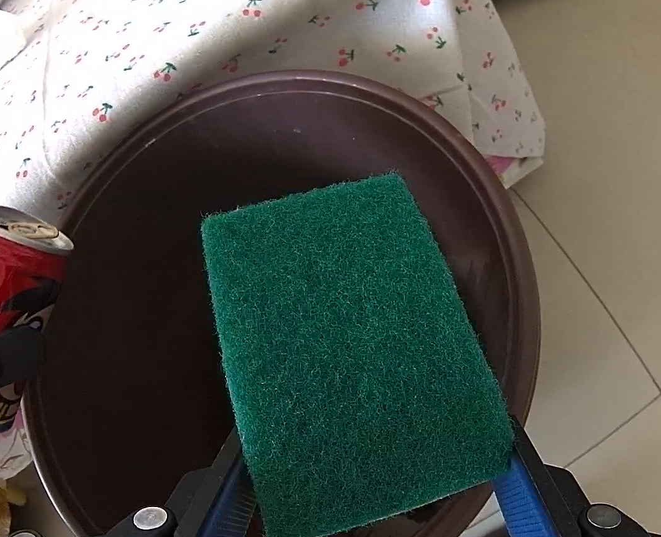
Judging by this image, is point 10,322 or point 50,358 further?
point 50,358

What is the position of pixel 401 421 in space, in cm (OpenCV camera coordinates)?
(1.4, 3.1, 8.8)

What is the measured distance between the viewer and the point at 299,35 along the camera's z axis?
0.234 m

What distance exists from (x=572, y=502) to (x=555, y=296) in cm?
34.6

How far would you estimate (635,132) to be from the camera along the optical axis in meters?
0.408

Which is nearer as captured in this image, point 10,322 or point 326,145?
point 10,322

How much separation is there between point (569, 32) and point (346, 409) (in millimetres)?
616

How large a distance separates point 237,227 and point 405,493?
0.243ft

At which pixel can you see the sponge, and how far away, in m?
(352, 374), 0.093 m

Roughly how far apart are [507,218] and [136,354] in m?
0.247

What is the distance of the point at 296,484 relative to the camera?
81mm

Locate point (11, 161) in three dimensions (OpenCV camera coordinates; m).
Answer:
(-0.200, -0.069, 0.223)

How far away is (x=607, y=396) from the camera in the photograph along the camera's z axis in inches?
12.96

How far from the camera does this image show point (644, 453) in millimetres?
299

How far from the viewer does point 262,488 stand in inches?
3.20

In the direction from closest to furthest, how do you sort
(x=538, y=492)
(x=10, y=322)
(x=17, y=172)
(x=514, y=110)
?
(x=538, y=492) → (x=10, y=322) → (x=17, y=172) → (x=514, y=110)

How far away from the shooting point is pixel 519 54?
1.594 ft

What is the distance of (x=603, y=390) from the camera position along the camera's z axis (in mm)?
332
